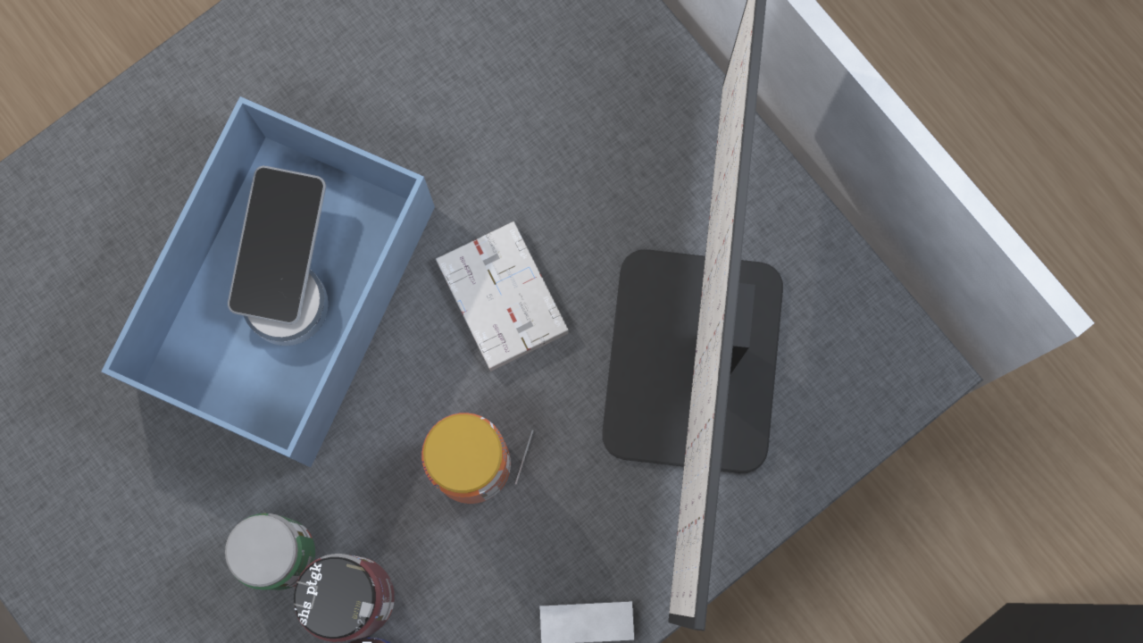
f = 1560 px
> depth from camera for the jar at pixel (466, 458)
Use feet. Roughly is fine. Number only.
5
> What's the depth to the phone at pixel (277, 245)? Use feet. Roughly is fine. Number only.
5
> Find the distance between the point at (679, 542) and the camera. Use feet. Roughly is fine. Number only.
5
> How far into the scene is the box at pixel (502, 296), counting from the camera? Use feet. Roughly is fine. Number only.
5
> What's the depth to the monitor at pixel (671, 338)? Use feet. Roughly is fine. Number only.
5
